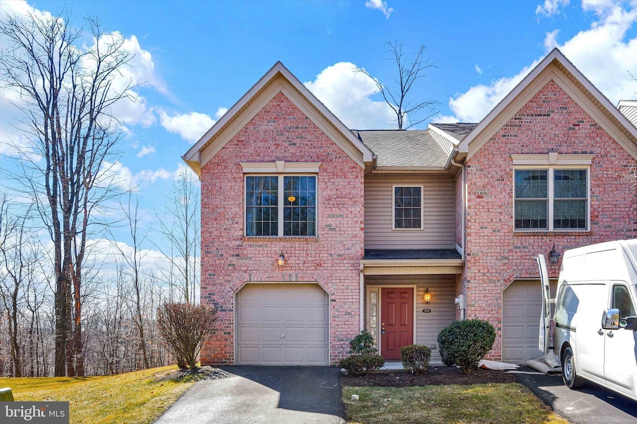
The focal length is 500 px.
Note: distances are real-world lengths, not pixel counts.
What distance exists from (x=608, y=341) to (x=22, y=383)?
15.1 metres

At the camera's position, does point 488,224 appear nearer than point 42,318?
Yes

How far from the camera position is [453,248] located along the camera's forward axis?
1434 cm

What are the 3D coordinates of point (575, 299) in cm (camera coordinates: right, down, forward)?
(512, 176, 1001)

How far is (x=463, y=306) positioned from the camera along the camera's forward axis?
13.2 m

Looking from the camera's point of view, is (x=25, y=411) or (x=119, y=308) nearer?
(x=25, y=411)

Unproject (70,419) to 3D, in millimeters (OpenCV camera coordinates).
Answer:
(-4521, 3795, 9148)

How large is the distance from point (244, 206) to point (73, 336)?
392 inches

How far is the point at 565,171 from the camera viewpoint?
1318 cm

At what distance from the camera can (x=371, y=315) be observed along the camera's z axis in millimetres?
14672

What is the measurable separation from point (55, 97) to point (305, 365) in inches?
576

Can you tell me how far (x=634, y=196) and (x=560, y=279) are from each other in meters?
3.98

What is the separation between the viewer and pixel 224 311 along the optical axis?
13219 millimetres

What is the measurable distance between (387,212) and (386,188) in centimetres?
71

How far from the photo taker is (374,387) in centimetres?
1062

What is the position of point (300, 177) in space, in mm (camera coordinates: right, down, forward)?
(-492, -926, 13453)

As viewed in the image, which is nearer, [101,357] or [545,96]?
[545,96]

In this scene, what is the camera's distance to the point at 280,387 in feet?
35.8

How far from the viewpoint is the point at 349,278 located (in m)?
13.2

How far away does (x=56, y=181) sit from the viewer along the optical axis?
763 inches

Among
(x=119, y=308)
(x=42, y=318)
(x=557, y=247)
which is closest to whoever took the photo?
(x=557, y=247)

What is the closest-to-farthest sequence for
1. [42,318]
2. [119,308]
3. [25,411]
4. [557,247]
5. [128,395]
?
[25,411] < [128,395] < [557,247] < [42,318] < [119,308]

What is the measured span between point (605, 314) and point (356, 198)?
21.5 ft
